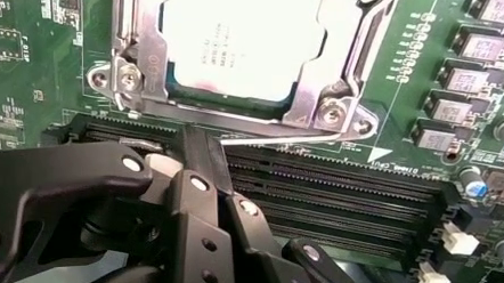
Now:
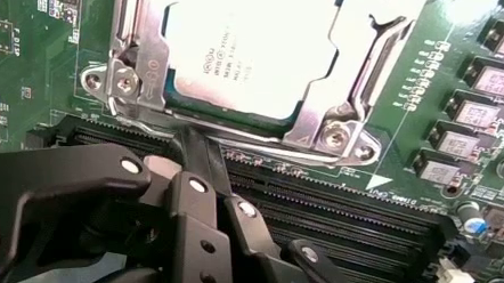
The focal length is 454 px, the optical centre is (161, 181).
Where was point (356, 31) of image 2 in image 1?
[342, 11]
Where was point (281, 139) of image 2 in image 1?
[280, 120]
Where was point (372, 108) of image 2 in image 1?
[365, 84]
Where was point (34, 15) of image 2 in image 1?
[40, 22]
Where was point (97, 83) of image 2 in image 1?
[103, 81]
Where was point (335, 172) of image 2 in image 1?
[336, 148]
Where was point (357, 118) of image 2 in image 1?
[352, 94]
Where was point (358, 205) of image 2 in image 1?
[361, 178]
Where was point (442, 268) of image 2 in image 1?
[447, 232]
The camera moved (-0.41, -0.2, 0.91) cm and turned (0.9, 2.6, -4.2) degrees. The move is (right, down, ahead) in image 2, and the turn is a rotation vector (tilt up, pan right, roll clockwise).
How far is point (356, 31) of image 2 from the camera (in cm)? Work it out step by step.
In image 1: (342, 11)
Lens distortion: small
With the camera's turn undone = (342, 11) rotated by (-0.9, -2.6, 4.2) degrees = (329, 35)
Shift in x = 329 - 356 = -27 px
Pixels from centre = 329 - 161 = 168 px
Depth = (focal length · move right - pixels from centre · move ahead) / shift = (454 · (-0.41) - 168 · 0.91) / (-27) = (-186.14 - 152.88) / (-27) = -339.02 / (-27) = 12.6 cm
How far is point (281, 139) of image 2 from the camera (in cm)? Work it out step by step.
In image 1: (280, 120)
Lens distortion: small
With the camera's turn undone = (280, 120) rotated by (-0.9, -2.6, 4.2) degrees = (262, 136)
Shift in x = 262 - 281 = -19 px
Pixels from centre = 262 - 161 = 101 px
Depth = (focal length · move right - pixels from centre · move ahead) / shift = (454 · (-0.41) - 101 · 0.91) / (-19) = (-186.14 - 91.91) / (-19) = -278.05 / (-19) = 14.6 cm
